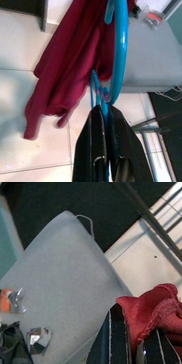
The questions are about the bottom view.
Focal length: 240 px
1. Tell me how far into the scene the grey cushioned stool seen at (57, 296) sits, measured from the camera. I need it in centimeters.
90.6
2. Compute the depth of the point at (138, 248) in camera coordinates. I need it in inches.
47.0
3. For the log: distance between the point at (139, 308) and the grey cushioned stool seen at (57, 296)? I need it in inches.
32.8
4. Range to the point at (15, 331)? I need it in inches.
37.8
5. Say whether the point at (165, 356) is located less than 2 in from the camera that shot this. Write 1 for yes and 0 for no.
0
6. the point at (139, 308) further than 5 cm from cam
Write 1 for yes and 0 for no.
1
